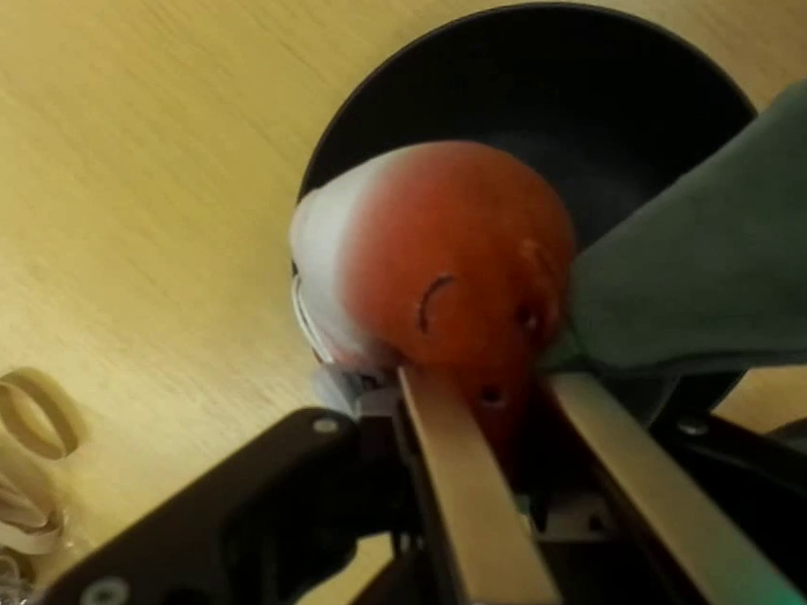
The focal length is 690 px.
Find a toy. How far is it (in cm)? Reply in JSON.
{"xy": [464, 241], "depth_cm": 12.8}
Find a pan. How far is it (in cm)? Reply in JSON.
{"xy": [577, 90], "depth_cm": 27.5}
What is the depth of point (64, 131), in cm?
34.2
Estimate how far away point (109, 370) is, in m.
0.36
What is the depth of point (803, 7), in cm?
27.0
